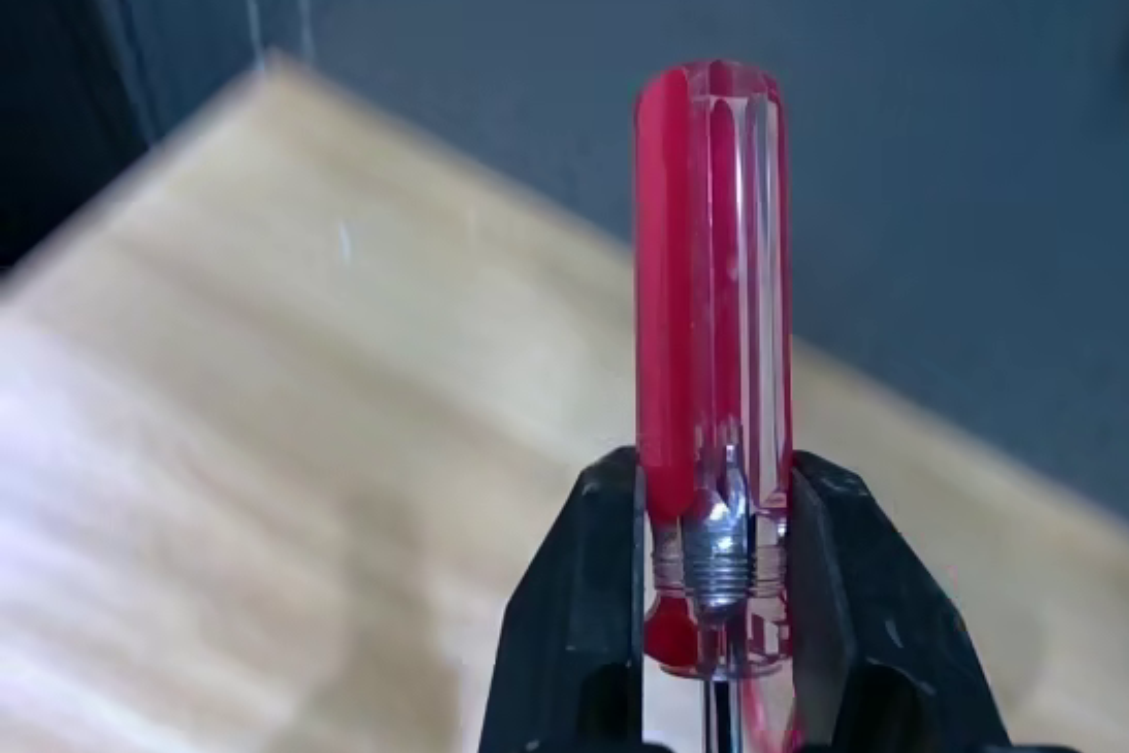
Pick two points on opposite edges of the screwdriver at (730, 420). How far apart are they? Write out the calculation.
Physical size ≈ 2.3 cm
Opposite edges: (636, 421), (791, 420)
Size in the image = √((791 − 636)² + (421 − 420)²) = 155 px
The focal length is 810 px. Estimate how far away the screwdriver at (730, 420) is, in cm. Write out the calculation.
Depth = focal length × physical size / size in the image = 810 × 2.3 / 155 = 12.0 cm
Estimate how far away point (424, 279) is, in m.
0.311
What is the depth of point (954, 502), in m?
0.340
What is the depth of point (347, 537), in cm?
26.2
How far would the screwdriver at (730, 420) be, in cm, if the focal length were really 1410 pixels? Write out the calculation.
Depth = focal length × physical size / size in the image = 1410 × 2.3 / 155 = 20.9 cm
